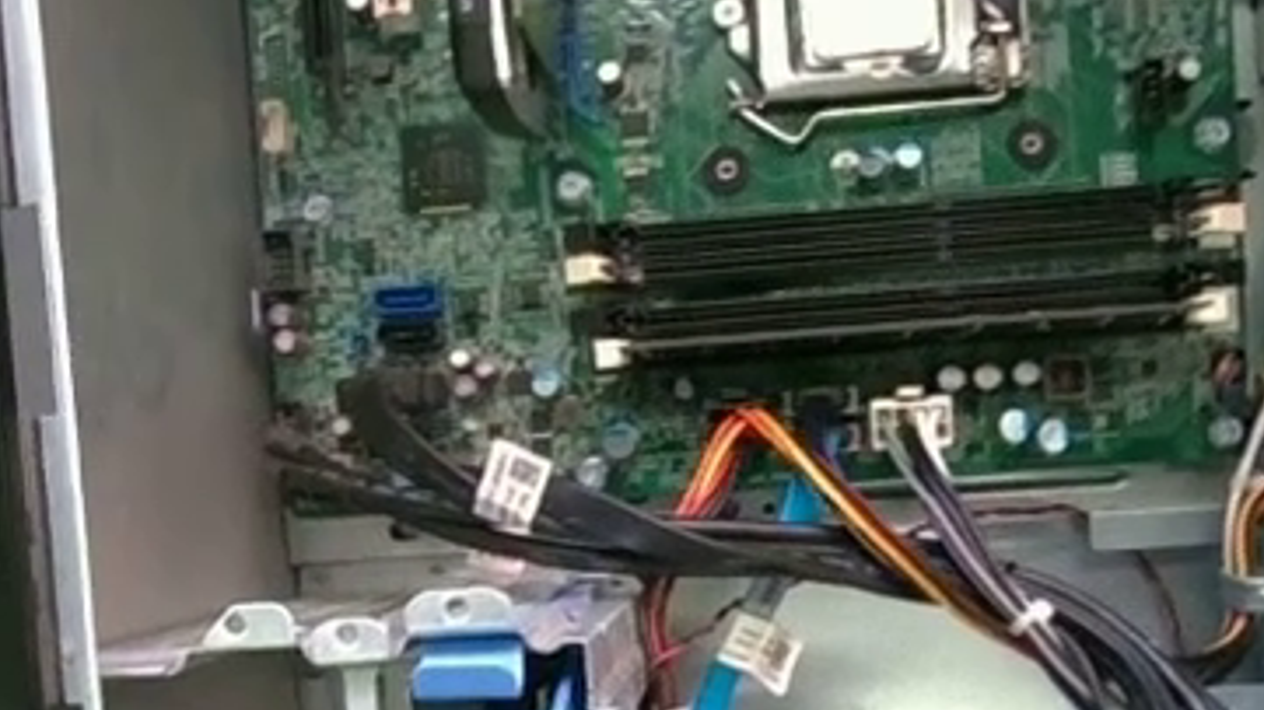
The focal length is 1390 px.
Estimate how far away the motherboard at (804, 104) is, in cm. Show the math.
Physical span ≈ 24.1 cm
Edge pixels: (260, 104), (1237, 104)
Span in pixels = 1237 − 260 = 977 px
Distance = focal length × physical span ÷ span in pixels = 1390 × 24.1 ÷ 977 = 34.3 cm
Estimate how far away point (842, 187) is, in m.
0.342
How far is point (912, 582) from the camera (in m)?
0.296
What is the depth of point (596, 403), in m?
0.349
